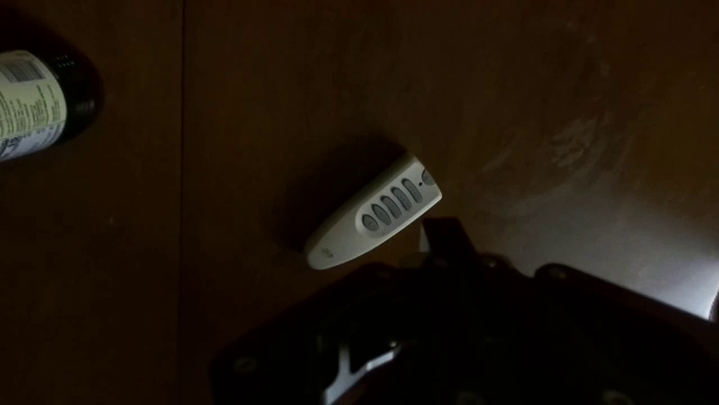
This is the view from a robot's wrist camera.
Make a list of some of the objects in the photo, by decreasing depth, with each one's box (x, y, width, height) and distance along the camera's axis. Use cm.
white remote control: [304, 153, 138, 116], 35.5 cm
dark bottle: [0, 16, 103, 145], 24.7 cm

